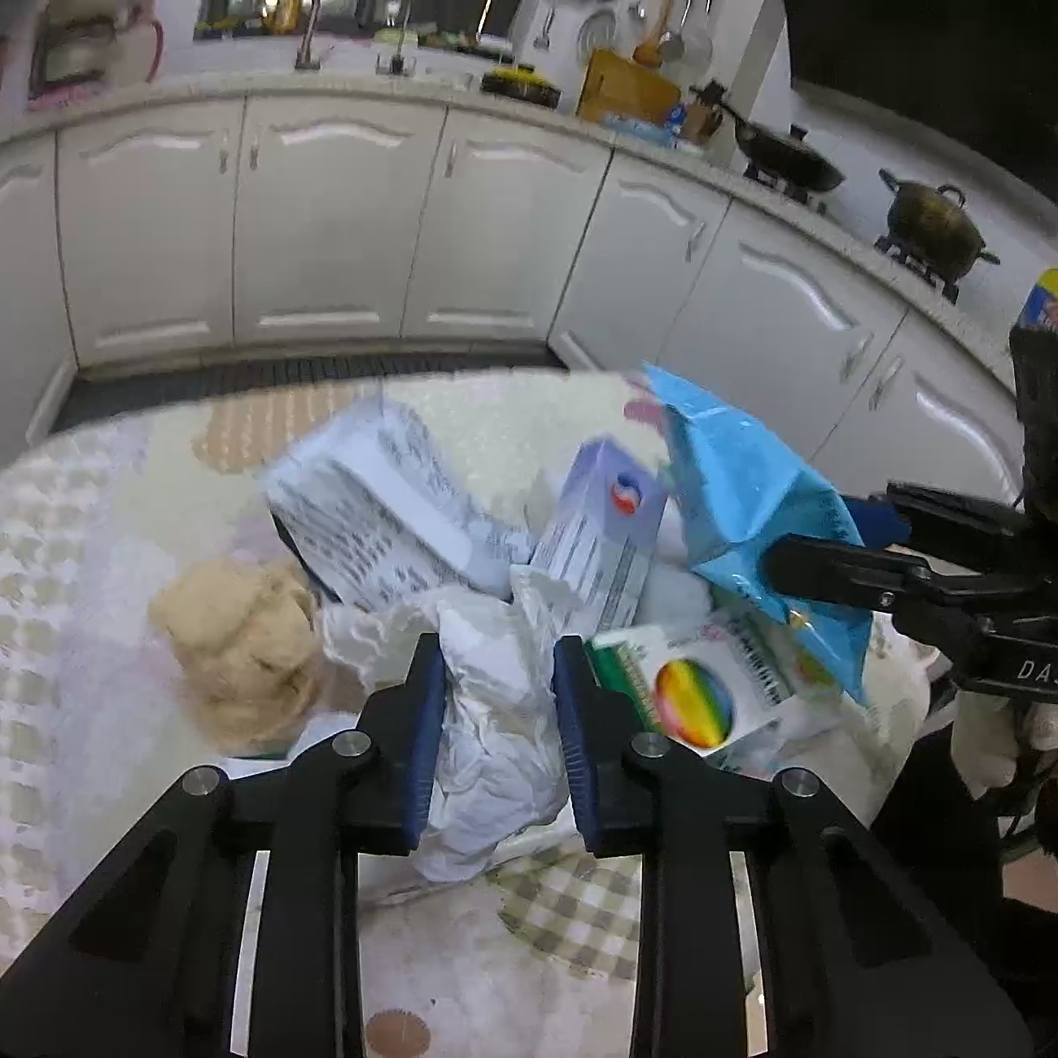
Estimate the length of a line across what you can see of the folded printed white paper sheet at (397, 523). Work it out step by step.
Real size ≈ 6.9 cm
Opposite edges: (325, 591), (448, 476)
Size in pixels = √((448 − 325)² + (591 − 476)²) = 168 px
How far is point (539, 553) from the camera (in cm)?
20.5
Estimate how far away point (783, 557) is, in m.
0.131
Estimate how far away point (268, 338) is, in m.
1.140
